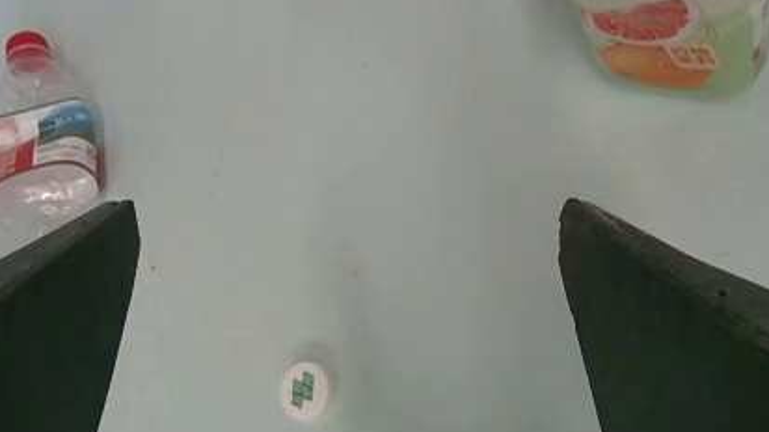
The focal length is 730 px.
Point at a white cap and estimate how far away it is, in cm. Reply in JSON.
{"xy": [308, 382], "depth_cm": 38.3}
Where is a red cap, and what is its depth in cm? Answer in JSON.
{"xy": [21, 40], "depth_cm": 55.8}
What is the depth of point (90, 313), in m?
0.12
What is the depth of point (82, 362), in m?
0.12
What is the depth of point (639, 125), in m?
0.35
